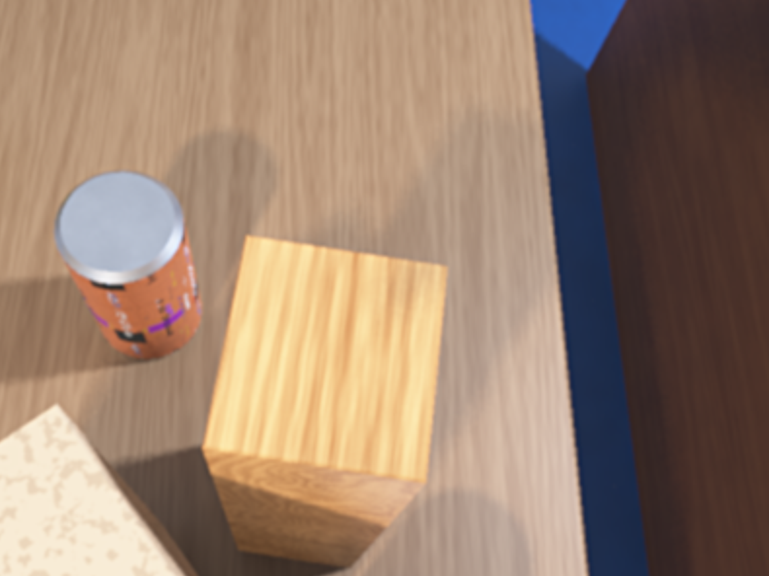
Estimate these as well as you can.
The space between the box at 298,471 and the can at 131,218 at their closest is 7 cm.
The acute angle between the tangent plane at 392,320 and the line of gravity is 90 degrees.
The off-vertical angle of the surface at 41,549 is 90 degrees.
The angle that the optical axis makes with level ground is 64 degrees.
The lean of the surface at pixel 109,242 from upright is 90 degrees.
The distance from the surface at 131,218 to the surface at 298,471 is 22 cm.
